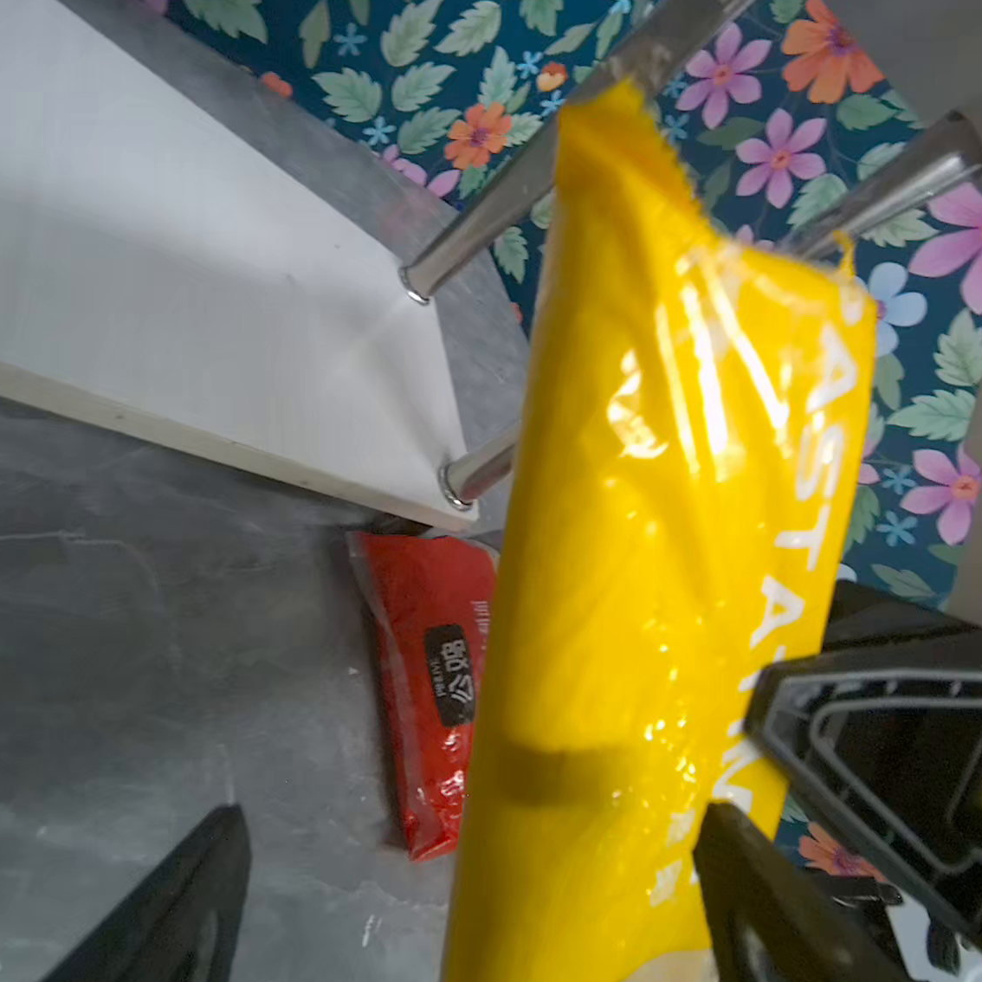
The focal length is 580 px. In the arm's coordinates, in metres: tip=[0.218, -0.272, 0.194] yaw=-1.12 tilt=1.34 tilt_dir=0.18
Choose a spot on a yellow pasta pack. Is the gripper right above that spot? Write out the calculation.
Yellow pasta pack: at (701, 346)
Going straight down, the gripper lands at: (38, 969)
Offset right in the picture: about -0.014 m, ignoring height (the point only appears right of the landing spot because of the viewpoint)
Offset up in the picture: about 0.053 m
Picture right, in the arm's axes = (cos(yaw), sin(yaw)) = (cos(-1.12), sin(-1.12)) = (0.436, -0.900)
Picture up, in the arm's axes = (-sin(yaw), cos(yaw)) = (0.900, 0.436)
Move = offset right * picture right + offset up * picture up = -0.014 * (0.436, -0.900) + 0.053 * (0.900, 0.436) = (0.042, 0.036) m
Target = tip + move = (0.218, -0.272) + (0.042, 0.036) = (0.260, -0.236) m
Distance to move = sqrt(0.042^2 + 0.036^2) = 0.055 m
Lined up (within 0.02 m)? 0.055 >= 0.02, so no
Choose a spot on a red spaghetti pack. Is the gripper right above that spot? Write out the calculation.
Red spaghetti pack: at (424, 581)
Going straight down, the gripper lands at: (38, 969)
Offset right in the picture: about 0.104 m
Offset up in the picture: about 0.172 m
Picture right, in the arm's axes = (cos(yaw), sin(yaw)) = (cos(-1.12), sin(-1.12)) = (0.436, -0.900)
Picture up, in the arm's axes = (-sin(yaw), cos(yaw)) = (0.900, 0.436)
Move = offset right * picture right + offset up * picture up = 0.104 * (0.436, -0.900) + 0.172 * (0.900, 0.436) = (0.200, -0.019) m
Target = tip + move = (0.218, -0.272) + (0.200, -0.019) = (0.418, -0.291) m
Distance to move = sqrt(0.200^2 + (-0.019)^2) = 0.201 m
Lined up (within 0.02 m)? 0.201 >= 0.02, so no
